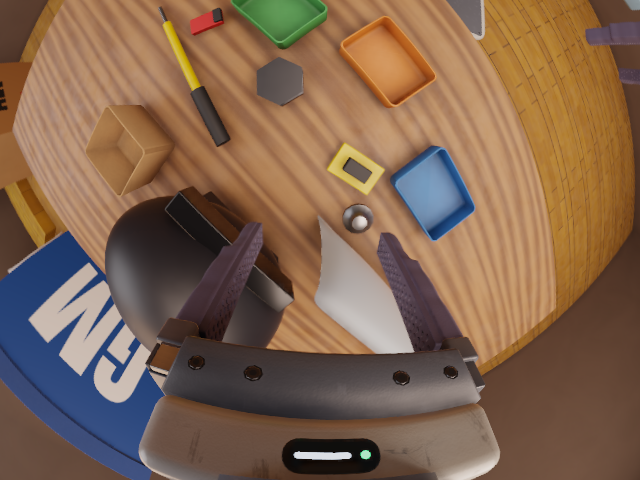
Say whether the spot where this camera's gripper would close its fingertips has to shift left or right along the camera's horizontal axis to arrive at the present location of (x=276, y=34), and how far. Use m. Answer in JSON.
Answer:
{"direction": "left", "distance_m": 0.065}

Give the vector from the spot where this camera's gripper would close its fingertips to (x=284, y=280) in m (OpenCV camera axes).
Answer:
(-0.048, 0.055, 0.151)

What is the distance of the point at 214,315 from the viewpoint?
0.270 feet

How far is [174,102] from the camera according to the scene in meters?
0.311

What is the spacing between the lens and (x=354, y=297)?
0.839 ft

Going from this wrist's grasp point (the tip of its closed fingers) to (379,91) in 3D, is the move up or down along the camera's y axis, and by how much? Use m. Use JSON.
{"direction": "up", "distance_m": 0.200}

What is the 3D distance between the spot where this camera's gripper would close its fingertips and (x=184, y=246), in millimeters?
167

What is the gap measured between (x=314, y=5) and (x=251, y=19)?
96 millimetres

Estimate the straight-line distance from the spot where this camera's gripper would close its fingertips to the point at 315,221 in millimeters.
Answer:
241

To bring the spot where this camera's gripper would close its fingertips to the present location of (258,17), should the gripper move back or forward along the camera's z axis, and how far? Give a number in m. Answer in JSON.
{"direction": "forward", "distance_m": 0.086}

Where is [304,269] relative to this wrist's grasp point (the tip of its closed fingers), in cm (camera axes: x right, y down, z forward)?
(-2.9, 5.6, 28.1)

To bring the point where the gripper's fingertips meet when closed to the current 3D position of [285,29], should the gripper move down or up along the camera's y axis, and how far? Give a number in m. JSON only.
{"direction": "up", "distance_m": 0.311}

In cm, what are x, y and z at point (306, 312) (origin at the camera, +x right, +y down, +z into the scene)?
(-2.8, 15.2, 49.7)

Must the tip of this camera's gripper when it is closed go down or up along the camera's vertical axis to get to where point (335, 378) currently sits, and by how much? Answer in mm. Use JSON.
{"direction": "down", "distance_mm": 35}

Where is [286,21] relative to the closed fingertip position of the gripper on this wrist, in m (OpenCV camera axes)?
(-0.051, -0.324, 0.092)

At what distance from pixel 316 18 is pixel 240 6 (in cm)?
13.3

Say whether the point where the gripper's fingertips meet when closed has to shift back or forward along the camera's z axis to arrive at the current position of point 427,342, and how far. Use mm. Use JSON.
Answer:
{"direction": "back", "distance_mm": 86}

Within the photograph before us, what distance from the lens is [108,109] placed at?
236 mm

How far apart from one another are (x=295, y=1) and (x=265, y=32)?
0.086 m

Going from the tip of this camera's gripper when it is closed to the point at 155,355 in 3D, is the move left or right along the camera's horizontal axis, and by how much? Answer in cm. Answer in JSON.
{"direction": "left", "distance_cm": 5.1}
